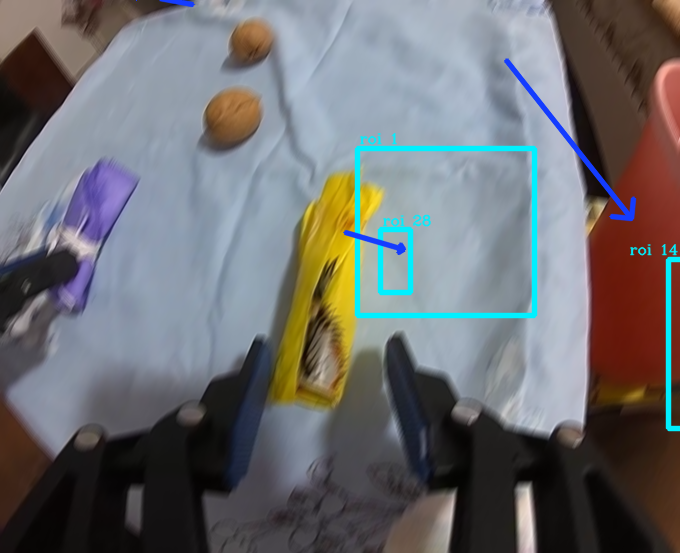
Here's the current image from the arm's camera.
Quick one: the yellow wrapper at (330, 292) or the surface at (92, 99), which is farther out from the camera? the surface at (92, 99)
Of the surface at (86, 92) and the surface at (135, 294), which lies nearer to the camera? the surface at (135, 294)
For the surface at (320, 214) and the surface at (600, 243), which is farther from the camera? the surface at (600, 243)
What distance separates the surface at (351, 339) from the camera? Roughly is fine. approximately 13 centimetres
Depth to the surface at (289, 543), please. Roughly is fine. approximately 11 centimetres
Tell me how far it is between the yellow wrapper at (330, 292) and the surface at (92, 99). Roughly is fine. approximately 37 centimetres
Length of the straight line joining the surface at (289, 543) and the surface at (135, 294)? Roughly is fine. approximately 15 centimetres
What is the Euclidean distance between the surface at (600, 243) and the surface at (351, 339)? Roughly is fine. approximately 23 centimetres
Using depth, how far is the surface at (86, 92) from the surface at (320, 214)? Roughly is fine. approximately 38 centimetres
